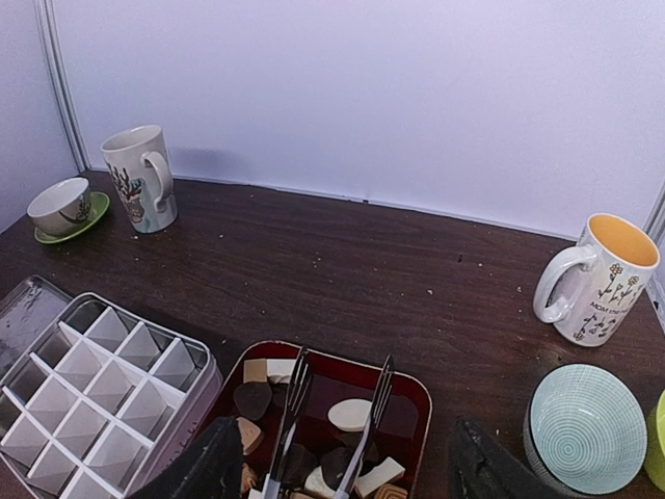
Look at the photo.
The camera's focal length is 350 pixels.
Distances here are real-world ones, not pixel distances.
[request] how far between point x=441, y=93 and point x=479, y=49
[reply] About 0.082 m.
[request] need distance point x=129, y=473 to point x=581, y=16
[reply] About 0.674 m.
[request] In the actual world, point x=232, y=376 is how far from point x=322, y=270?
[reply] About 0.173 m.
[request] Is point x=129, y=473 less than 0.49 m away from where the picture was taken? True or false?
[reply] True.
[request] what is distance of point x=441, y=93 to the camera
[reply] About 0.431 m.
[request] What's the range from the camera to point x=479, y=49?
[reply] About 0.380 m.
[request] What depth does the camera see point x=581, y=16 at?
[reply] About 0.305 m.
